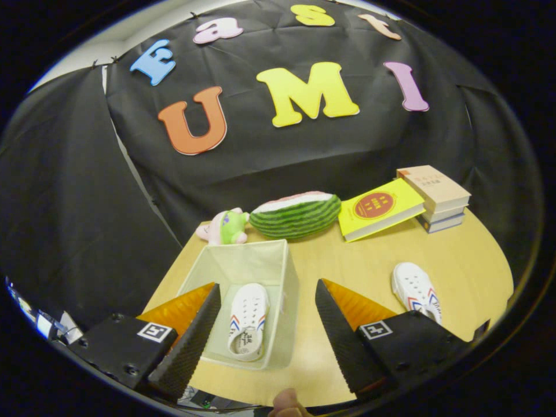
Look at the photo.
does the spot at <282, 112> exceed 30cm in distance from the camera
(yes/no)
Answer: Yes.
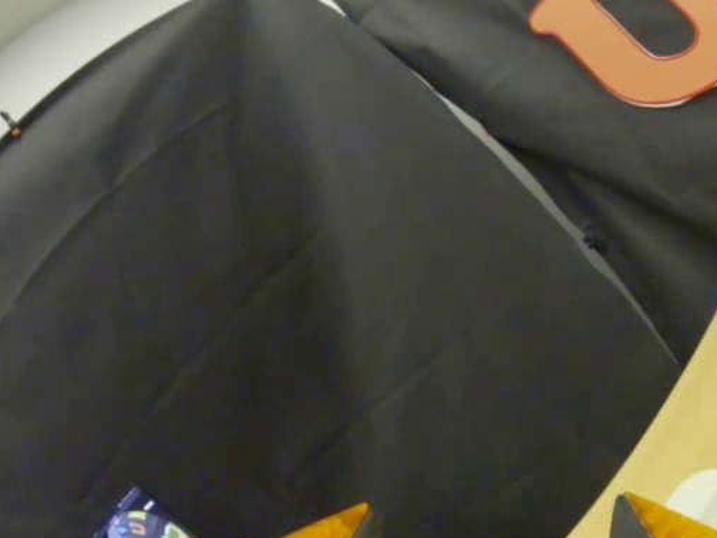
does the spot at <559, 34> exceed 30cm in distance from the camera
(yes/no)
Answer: Yes.
